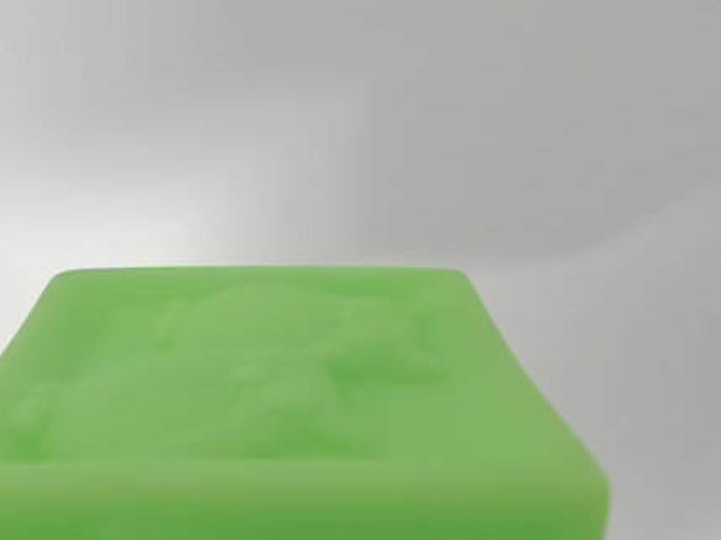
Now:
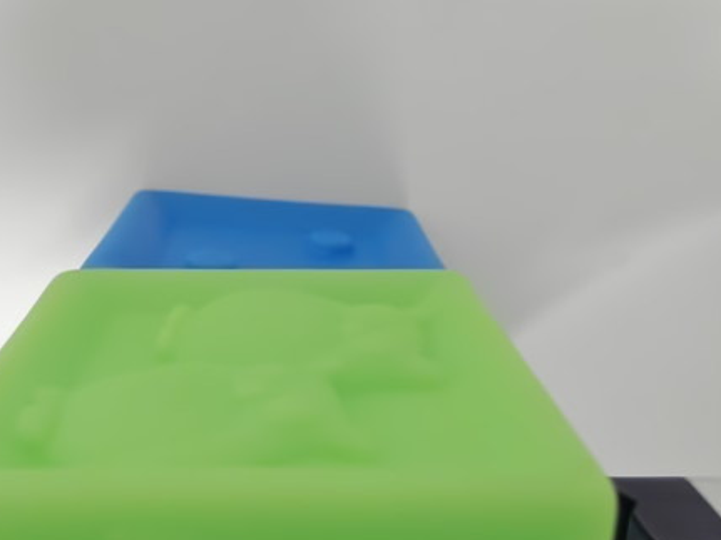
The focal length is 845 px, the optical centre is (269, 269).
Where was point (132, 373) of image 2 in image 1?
moved
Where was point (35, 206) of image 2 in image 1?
out of view
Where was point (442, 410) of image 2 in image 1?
moved
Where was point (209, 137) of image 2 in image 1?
out of view
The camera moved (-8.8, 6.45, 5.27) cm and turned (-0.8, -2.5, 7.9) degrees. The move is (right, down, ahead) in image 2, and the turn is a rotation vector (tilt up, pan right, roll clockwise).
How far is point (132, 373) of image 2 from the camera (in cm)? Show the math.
Match in image 1: it moved, so can't triangulate
Depth ≈ 8.0 cm
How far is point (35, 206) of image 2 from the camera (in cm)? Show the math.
Match in image 1: out of view, so can't triangulate
Depth ≈ 16.4 cm
